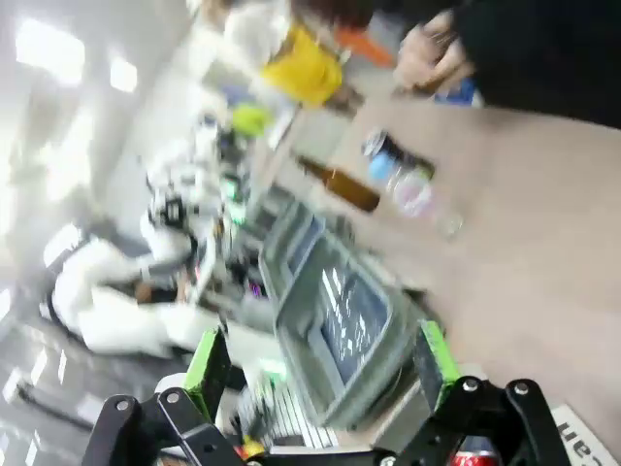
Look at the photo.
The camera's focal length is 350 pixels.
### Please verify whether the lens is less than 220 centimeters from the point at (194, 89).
no

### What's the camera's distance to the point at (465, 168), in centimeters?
Maybe 53.4 centimeters.

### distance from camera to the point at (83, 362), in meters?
Its depth is about 2.586 meters.

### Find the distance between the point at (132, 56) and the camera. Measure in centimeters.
330.4 centimeters.

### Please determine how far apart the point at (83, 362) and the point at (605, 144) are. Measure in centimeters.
My estimate is 354.1 centimeters.

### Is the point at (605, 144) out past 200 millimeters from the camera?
yes

